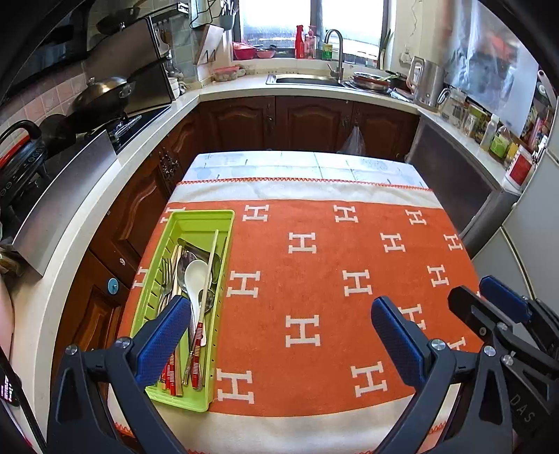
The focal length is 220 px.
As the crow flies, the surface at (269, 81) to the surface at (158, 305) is 43 inches.
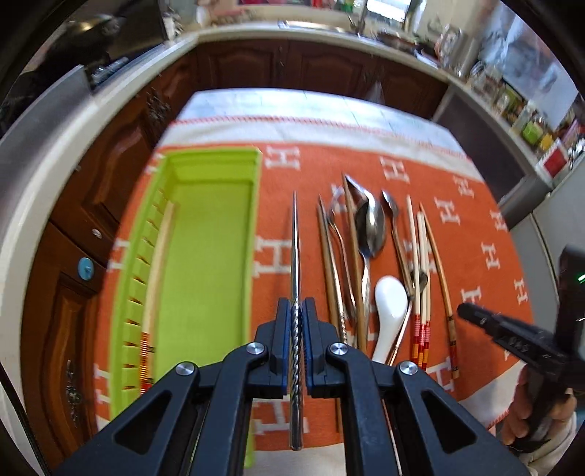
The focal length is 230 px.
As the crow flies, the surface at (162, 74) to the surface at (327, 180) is 22 inches.
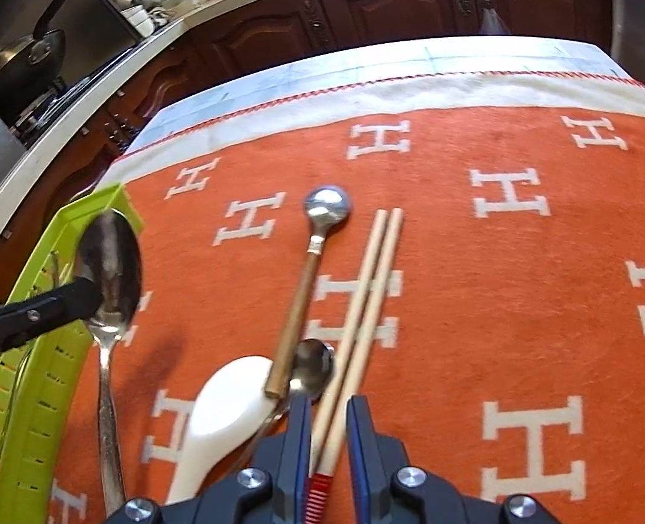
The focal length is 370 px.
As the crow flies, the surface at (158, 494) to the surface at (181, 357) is 3 inches.
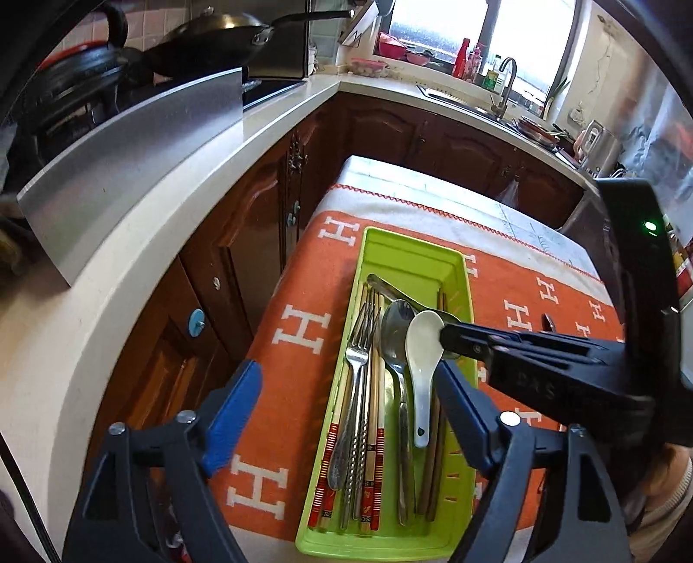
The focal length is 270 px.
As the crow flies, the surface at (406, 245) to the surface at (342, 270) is 3 inches.
